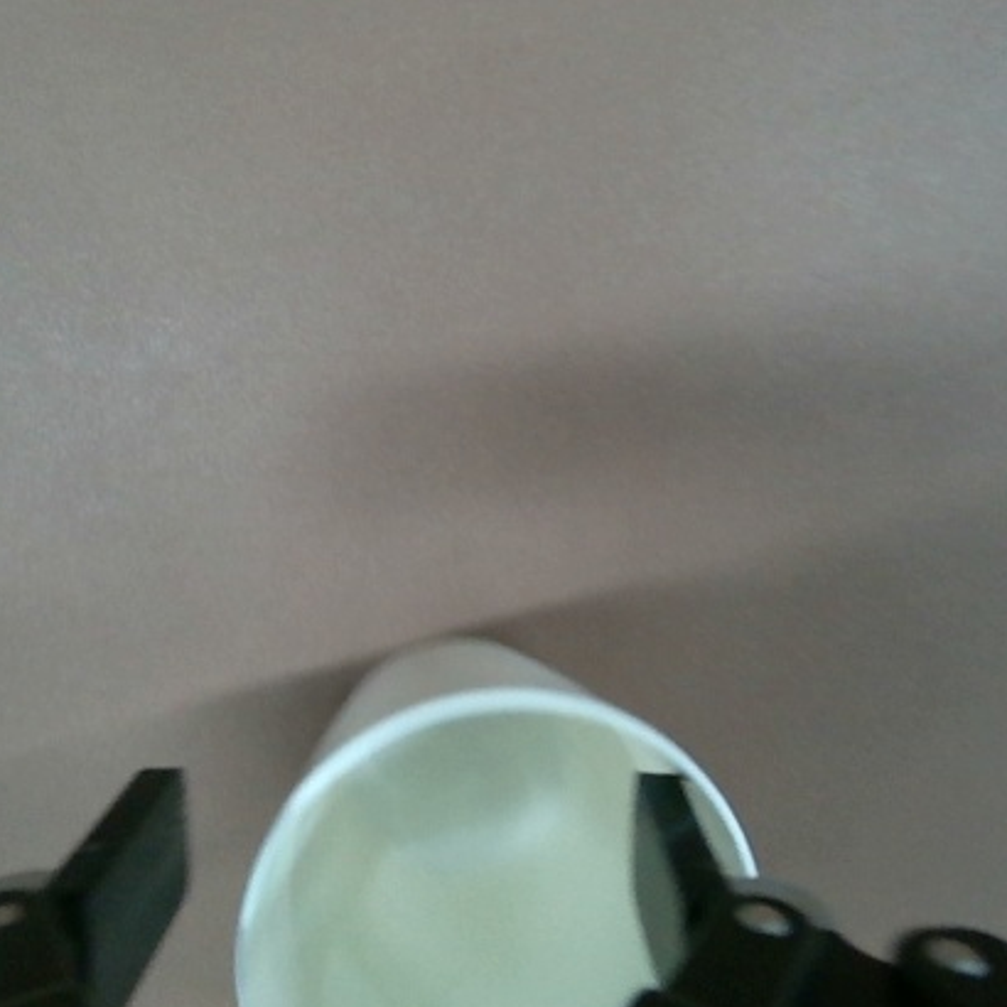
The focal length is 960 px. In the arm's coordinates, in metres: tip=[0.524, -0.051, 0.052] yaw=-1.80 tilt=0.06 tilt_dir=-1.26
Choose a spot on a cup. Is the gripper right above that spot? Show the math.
Cup: pixel (440, 909)
Spot straight below the gripper: (409, 746)
Gap right in the picture ≈ 0.006 m
Gap up in the picture ≈ -0.027 m
Picture right, in the arm's axes = (cos(yaw), sin(yaw)) = (cos(-1.80), sin(-1.80)) = (-0.227, -0.974)
Picture up, in the arm's axes = (-sin(yaw), cos(yaw)) = (0.974, -0.227)
Move = gap right * picture right + gap up * picture up = 0.006 * (-0.227, -0.974) + (-0.027) * (0.974, -0.227) = (-0.028, 0.000) m
Target = tip + move = (0.524, -0.051) + (-0.028, 0.000) = (0.496, -0.051) m
Distance to move = sqrt((-0.028)^2 + 0.000^2) = 0.028 m
Lined up (within 0.02 m)? 0.028 >= 0.02, so no
